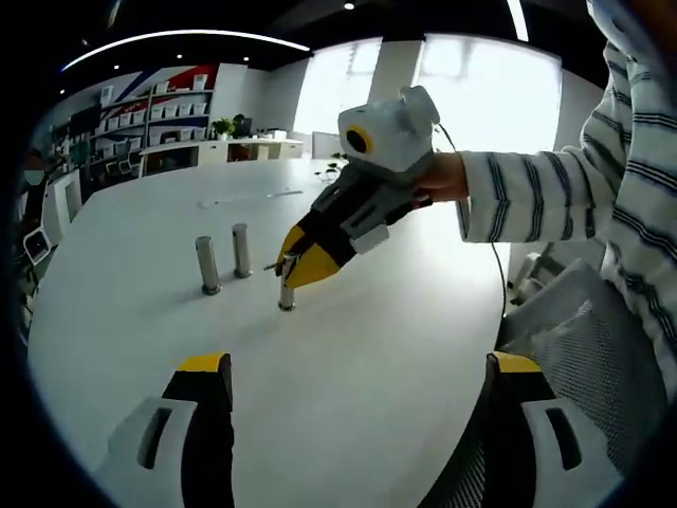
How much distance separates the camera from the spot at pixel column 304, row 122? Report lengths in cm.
356.0 cm.
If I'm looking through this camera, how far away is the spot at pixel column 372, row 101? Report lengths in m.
2.481 m.
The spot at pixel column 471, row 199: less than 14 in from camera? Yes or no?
Yes.
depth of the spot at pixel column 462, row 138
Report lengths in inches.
79.4 in.
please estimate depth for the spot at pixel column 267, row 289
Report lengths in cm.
25.2 cm.
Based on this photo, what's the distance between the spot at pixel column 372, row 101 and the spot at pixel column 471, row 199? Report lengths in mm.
3085 mm.
